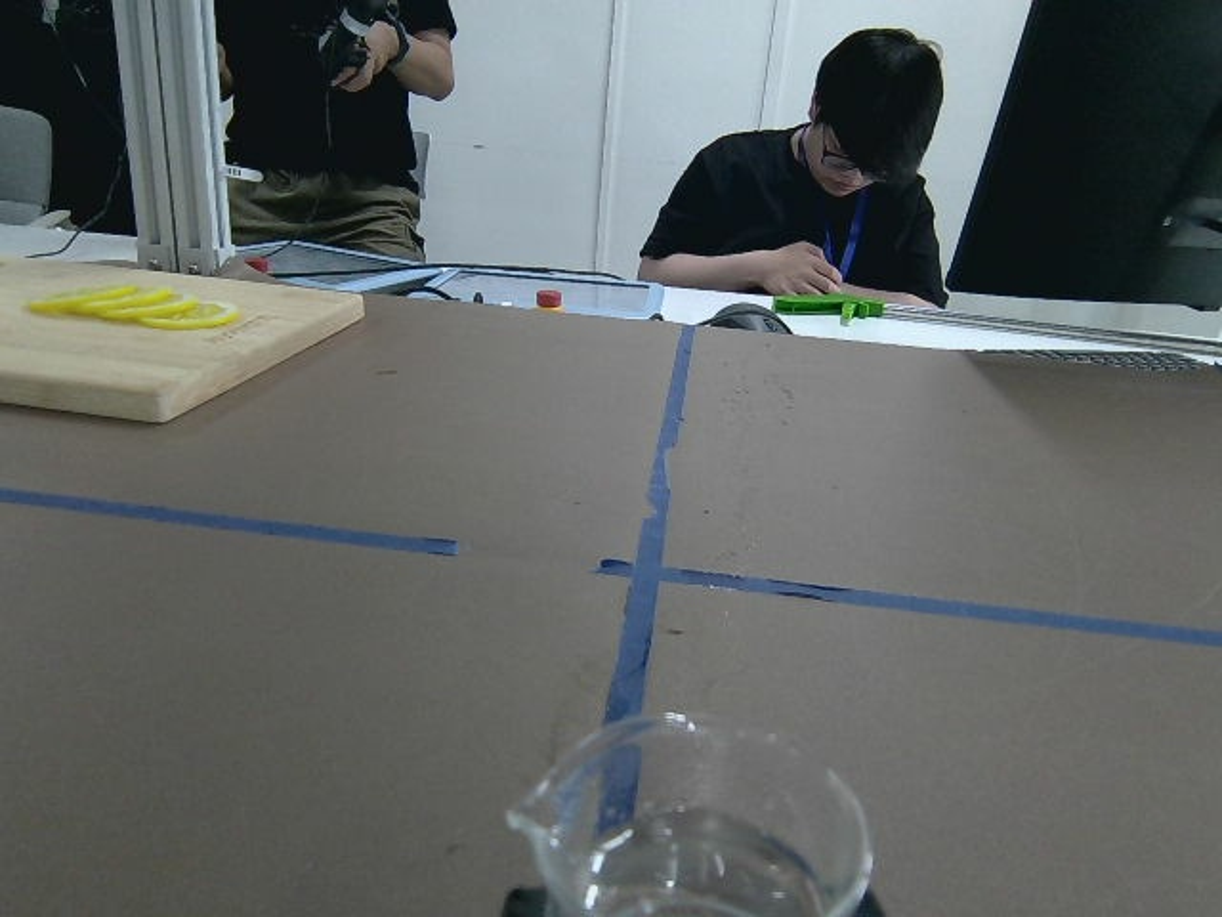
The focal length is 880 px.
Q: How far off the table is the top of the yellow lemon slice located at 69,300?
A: 3.1 centimeters
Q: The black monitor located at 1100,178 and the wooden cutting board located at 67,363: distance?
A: 72.6 centimeters
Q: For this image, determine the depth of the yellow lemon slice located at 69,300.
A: 51.8 centimeters
